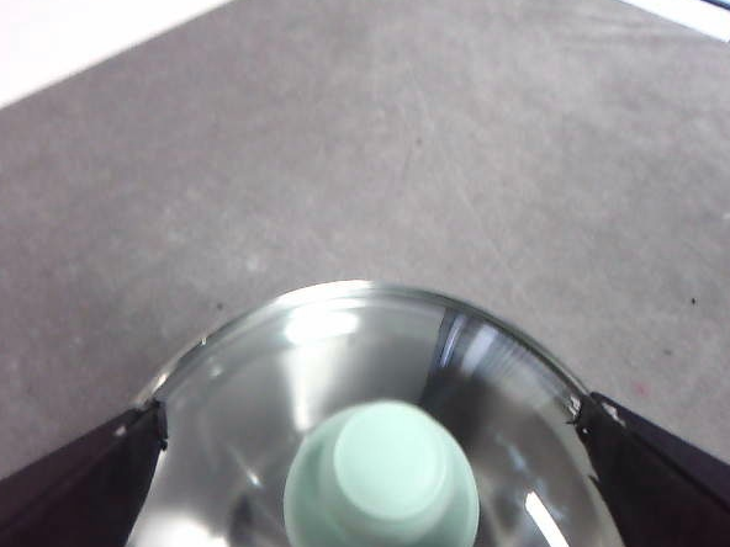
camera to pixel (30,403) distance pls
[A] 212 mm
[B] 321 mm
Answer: [B]
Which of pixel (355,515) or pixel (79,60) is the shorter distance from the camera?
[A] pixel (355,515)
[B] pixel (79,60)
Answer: [A]
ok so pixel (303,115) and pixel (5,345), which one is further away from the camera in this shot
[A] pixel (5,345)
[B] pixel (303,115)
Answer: [B]
